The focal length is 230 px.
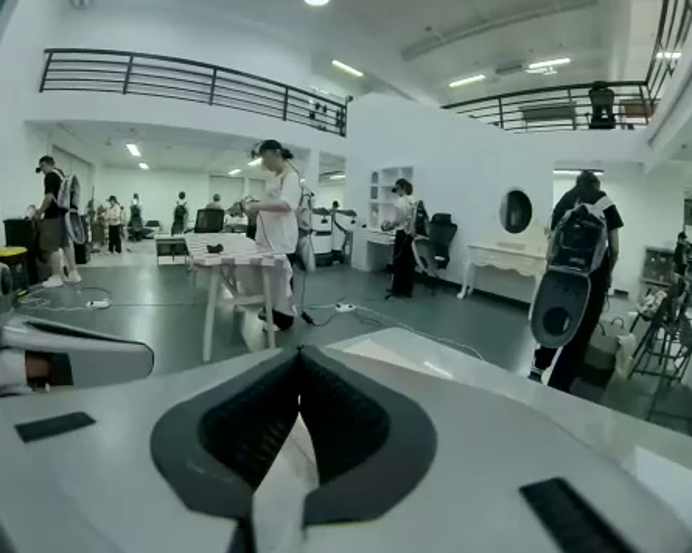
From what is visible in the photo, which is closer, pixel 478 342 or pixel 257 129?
pixel 478 342

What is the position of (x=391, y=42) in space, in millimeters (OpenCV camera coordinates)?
(1619, -6414, 4680)

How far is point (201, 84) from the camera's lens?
8.742 ft

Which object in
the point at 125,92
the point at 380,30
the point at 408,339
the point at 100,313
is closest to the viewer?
the point at 408,339

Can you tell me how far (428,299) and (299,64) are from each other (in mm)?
5472

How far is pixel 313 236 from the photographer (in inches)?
161.90

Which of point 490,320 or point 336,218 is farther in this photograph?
point 336,218

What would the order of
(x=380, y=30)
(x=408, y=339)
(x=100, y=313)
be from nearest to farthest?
(x=408, y=339) < (x=100, y=313) < (x=380, y=30)

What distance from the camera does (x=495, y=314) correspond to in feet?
9.07

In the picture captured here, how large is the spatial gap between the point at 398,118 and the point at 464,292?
321.8cm

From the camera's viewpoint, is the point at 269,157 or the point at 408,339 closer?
the point at 408,339

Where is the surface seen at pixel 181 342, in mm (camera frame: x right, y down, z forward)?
(-1255, 571, 1560)

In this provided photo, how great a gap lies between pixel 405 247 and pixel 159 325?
2905 mm

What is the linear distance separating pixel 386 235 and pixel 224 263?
3.00 m

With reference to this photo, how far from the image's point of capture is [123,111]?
6.540ft

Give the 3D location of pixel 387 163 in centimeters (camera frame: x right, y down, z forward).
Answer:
(84.6, -207.3, 409.1)

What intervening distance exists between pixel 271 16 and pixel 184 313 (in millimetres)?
5891

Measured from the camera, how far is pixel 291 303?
1.61 meters

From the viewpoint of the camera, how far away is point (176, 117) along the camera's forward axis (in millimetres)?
2581

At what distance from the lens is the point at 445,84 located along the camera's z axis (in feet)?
20.05

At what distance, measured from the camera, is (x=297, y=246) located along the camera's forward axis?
1.95 meters

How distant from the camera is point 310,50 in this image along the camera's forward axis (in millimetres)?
3895

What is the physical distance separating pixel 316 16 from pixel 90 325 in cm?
704.7
